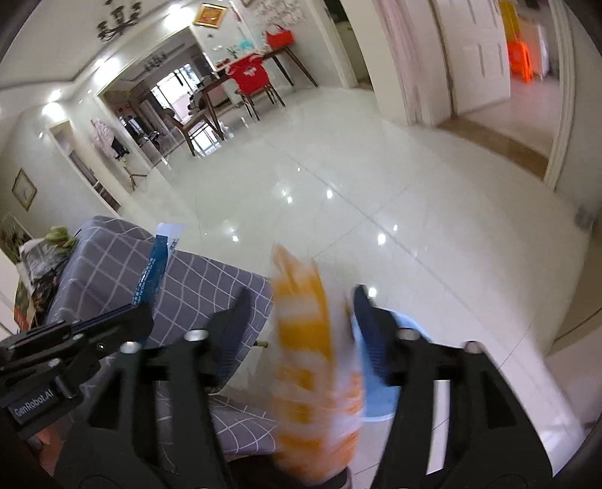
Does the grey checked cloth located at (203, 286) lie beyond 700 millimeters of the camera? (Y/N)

N

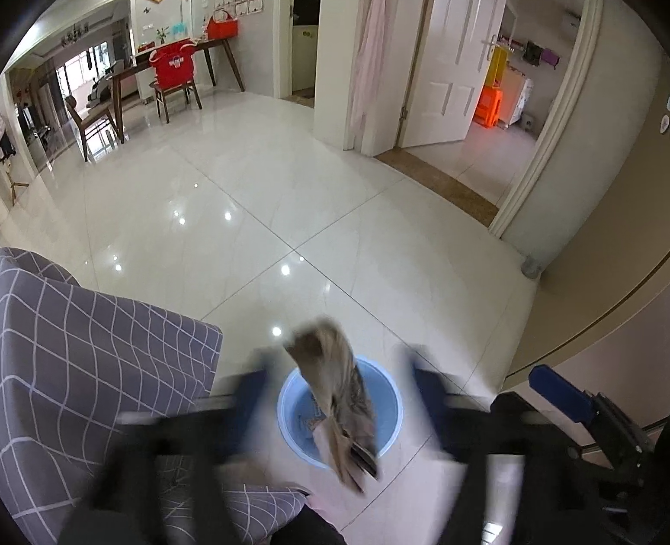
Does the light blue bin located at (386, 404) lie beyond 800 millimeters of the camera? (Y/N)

N

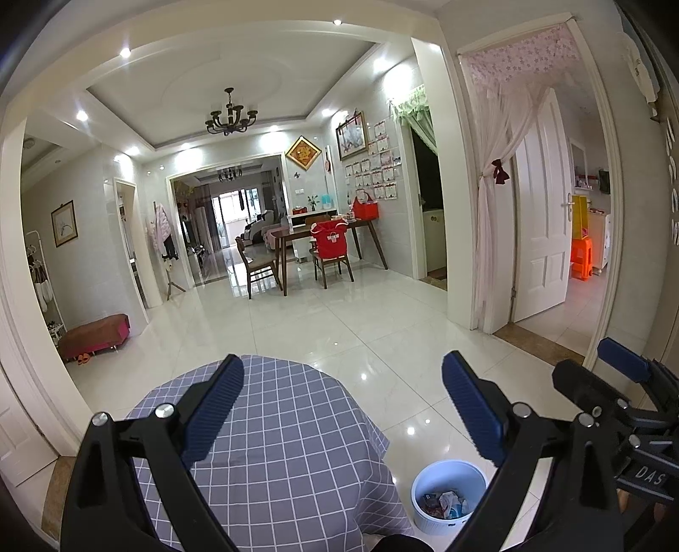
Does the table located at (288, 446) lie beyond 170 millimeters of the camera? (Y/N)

Y

